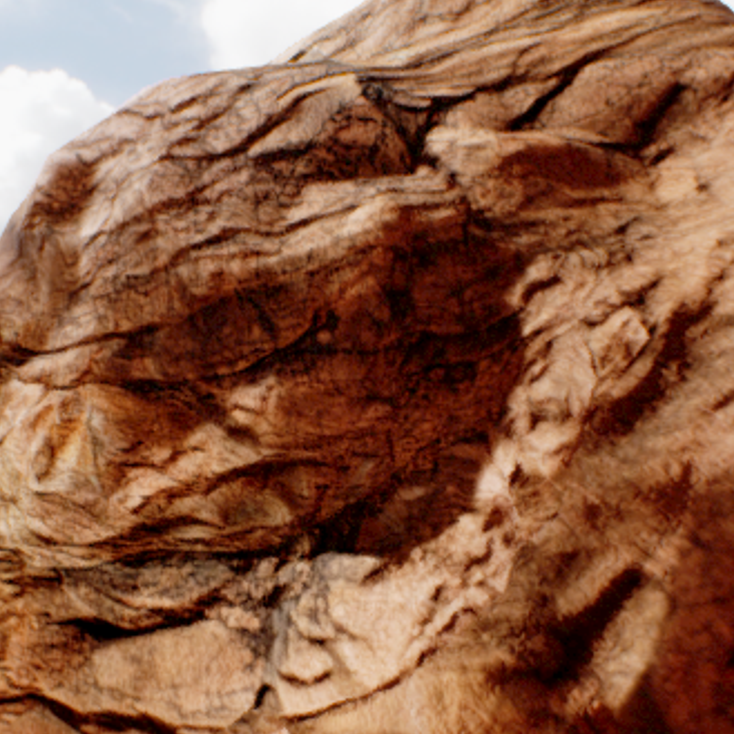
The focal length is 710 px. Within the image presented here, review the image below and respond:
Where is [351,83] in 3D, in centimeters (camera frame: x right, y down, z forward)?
(-37, -526, 1484)

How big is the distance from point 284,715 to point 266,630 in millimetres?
1289

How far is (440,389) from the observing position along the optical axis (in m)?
10.6

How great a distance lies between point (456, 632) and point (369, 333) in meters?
4.67

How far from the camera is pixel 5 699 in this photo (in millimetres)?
10063

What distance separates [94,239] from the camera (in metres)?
14.0

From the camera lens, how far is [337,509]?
34.4 feet

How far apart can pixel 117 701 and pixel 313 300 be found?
6641 millimetres

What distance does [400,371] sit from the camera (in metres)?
10.9

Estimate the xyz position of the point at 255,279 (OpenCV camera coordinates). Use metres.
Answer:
(-1.81, -1.31, 11.69)

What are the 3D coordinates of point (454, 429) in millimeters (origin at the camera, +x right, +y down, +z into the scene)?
(1203, 939, 10198)

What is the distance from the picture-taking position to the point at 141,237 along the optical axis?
13.0 m

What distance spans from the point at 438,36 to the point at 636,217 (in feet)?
27.3

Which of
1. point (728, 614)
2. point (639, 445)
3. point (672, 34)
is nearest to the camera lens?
point (728, 614)

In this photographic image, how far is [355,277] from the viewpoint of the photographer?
438 inches

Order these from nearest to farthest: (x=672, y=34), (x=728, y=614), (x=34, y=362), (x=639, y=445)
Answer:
(x=728, y=614) → (x=639, y=445) → (x=34, y=362) → (x=672, y=34)

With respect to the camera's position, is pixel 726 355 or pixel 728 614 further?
pixel 726 355

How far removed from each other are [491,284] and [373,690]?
6.03 m

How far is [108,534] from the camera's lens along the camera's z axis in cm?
1100

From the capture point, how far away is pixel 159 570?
1053 centimetres

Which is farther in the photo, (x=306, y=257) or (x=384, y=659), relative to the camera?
(x=306, y=257)

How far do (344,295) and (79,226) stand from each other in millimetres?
6687

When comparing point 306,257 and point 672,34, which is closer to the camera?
point 306,257
